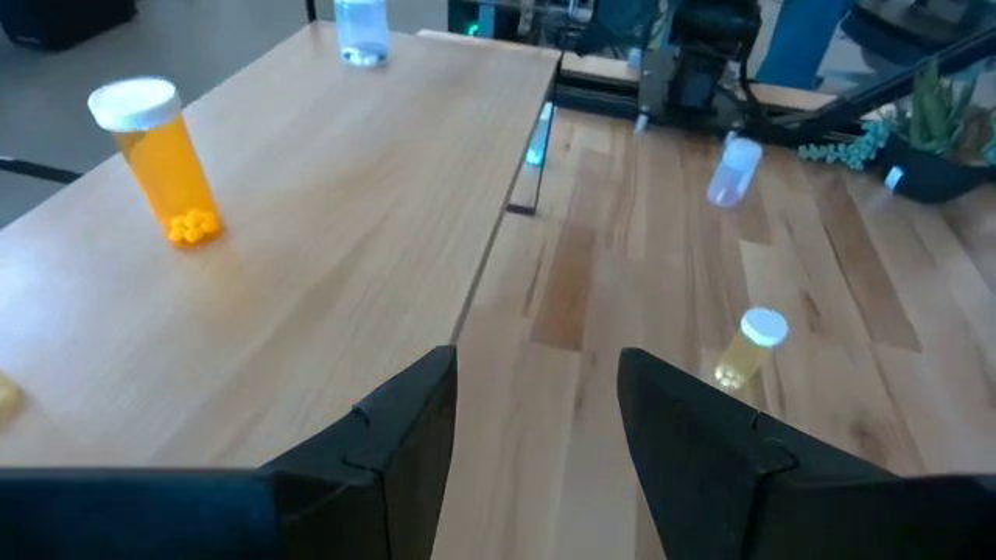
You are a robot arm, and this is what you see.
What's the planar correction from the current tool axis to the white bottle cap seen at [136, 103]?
left: 135 millimetres and up: 55 millimetres

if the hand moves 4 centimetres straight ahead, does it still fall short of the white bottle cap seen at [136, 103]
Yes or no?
yes

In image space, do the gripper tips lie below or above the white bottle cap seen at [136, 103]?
below

